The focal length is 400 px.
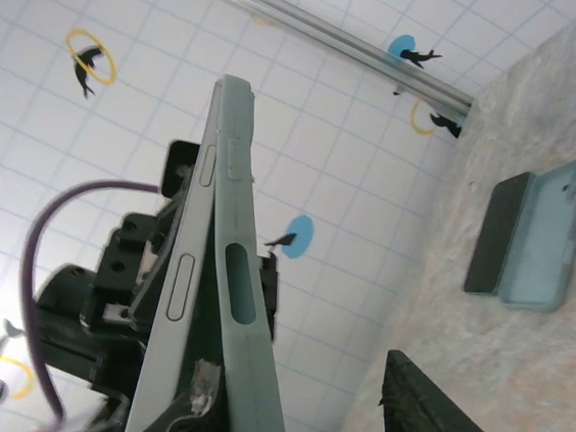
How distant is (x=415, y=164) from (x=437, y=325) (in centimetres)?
37.1

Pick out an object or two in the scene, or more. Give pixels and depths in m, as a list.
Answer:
- spare case (553, 238): 0.362 m
- spare phone (495, 232): 0.447 m

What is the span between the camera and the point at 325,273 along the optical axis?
2.402ft

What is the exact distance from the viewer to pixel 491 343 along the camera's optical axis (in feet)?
1.26

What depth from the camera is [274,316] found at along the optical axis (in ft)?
0.79

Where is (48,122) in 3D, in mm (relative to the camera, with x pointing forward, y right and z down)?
(709, -416, -163)

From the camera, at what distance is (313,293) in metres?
0.72

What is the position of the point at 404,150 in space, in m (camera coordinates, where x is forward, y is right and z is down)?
(0.780, 0.230, -0.128)

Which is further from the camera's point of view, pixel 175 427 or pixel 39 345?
pixel 39 345

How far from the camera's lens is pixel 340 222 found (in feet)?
2.45

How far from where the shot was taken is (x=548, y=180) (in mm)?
407

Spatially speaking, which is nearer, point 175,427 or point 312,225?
point 175,427

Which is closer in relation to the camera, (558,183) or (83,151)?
(558,183)

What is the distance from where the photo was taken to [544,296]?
339 millimetres

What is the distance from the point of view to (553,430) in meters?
0.28

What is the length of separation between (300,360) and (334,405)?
0.10 m

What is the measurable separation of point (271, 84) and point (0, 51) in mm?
469

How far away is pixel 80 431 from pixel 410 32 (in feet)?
2.36
